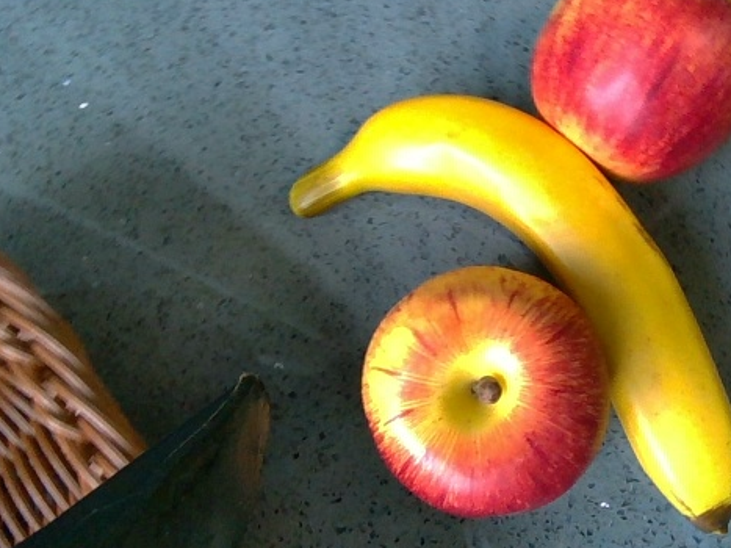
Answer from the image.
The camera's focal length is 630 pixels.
Suppose the planner flips the frame vertically. Which side, right or left, holds the wicker basket located at <19, 454>?
left
Would rotating the camera to the right push the wicker basket located at <19, 454> further from the centre of view?
yes
Is the red apple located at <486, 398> lost if only the left half of the frame is kept?
yes
